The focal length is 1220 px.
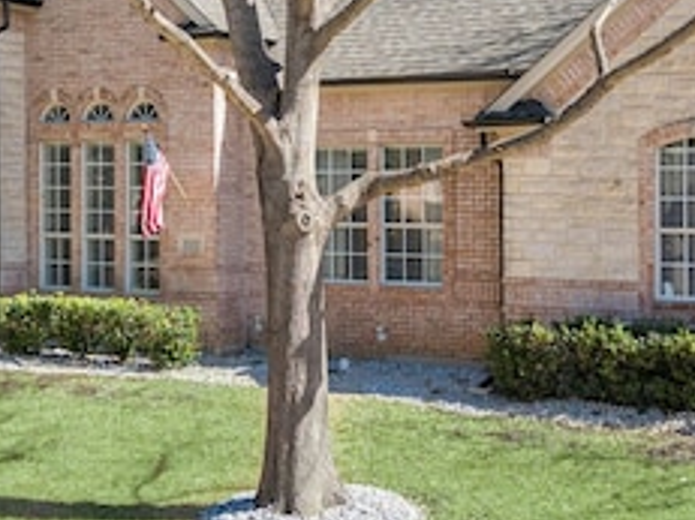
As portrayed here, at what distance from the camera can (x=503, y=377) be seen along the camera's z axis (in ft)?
49.2

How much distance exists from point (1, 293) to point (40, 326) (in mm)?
1610

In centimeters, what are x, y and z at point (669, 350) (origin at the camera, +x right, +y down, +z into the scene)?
(358, 100, 1388)

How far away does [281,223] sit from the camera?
10.3 meters

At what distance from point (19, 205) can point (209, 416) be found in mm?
6929

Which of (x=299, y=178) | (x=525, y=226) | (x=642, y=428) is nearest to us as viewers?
(x=299, y=178)

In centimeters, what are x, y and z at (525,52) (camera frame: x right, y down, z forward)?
(240, -283, 1659)

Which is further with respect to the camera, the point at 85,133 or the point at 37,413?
the point at 85,133

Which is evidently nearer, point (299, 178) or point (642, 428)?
point (299, 178)

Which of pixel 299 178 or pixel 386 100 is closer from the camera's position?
pixel 299 178

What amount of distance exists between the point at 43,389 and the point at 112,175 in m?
4.72

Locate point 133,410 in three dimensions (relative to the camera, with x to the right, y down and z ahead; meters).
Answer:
(-2.51, 1.76, 14.20)

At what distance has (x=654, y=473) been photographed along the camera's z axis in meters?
11.8

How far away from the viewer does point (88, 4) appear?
18763 millimetres

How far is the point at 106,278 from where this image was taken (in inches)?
750

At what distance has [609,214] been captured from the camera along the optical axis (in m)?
15.9

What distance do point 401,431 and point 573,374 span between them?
8.27ft

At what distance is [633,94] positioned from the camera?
1559cm

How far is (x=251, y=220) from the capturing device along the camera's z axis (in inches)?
730

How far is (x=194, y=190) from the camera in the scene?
708 inches

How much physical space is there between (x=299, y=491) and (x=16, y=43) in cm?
1133

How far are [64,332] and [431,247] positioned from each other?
214 inches

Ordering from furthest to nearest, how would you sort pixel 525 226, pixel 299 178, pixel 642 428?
pixel 525 226
pixel 642 428
pixel 299 178
